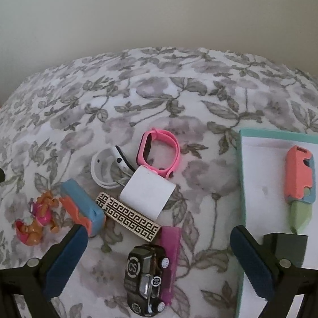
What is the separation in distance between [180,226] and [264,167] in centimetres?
11.9

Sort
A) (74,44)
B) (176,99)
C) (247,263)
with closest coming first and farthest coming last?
(247,263) < (176,99) < (74,44)

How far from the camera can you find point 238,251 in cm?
8.5

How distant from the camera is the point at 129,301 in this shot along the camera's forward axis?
0.391 ft

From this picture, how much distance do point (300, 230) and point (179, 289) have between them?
0.137 meters

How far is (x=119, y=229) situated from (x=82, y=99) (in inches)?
10.94

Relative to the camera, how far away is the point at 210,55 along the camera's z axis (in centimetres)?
33.4

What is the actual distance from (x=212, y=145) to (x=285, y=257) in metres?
0.153

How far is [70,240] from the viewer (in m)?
0.078

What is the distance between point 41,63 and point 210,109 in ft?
2.428

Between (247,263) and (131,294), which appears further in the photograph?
(131,294)

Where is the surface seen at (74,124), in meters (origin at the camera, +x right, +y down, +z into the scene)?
(-0.151, -0.065, 0.286)

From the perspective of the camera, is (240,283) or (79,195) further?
(79,195)

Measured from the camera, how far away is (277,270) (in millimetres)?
53

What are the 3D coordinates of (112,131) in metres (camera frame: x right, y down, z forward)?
(-0.070, -0.041, 0.254)

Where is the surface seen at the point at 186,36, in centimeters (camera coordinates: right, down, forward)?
(7.1, -32.7, 37.6)

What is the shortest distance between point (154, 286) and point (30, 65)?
921mm

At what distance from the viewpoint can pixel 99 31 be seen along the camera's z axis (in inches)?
16.16

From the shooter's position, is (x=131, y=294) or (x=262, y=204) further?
(x=262, y=204)

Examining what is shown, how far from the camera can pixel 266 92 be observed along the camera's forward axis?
0.232 meters

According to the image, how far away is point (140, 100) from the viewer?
0.922 feet

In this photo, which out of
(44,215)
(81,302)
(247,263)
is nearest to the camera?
(247,263)

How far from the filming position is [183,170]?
200 mm
